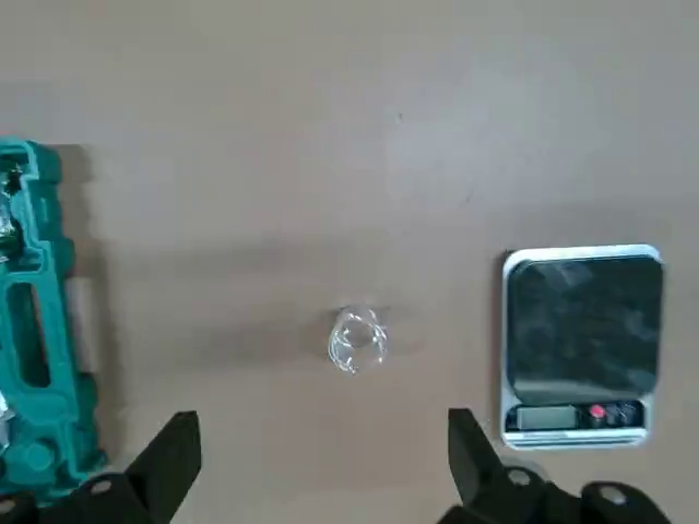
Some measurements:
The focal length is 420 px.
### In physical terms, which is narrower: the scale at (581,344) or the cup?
The cup.

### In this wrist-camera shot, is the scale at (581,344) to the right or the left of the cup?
Right.

